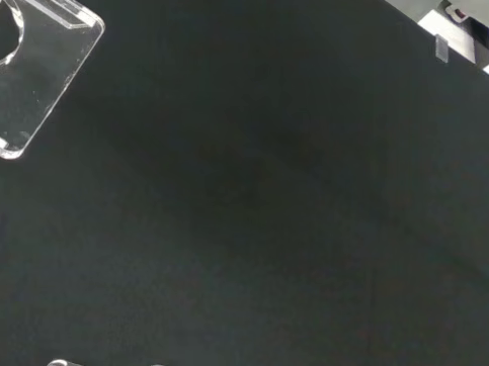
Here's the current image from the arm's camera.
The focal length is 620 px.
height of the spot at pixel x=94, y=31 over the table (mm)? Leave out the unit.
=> 188
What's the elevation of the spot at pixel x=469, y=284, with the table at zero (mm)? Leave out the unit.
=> 0
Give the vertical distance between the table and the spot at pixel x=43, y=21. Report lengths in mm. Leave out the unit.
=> 188
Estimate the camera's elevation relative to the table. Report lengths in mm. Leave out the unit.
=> 346
